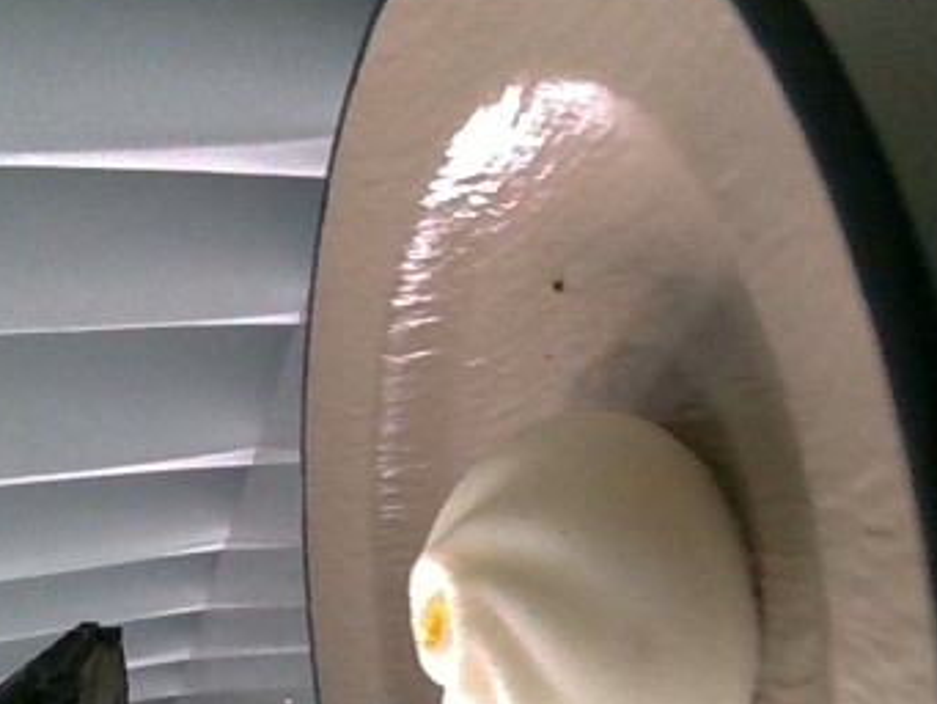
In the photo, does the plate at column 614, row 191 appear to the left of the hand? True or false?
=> false
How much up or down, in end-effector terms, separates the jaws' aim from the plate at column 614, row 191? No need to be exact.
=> 2 centimetres up
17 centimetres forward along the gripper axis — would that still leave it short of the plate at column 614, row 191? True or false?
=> false
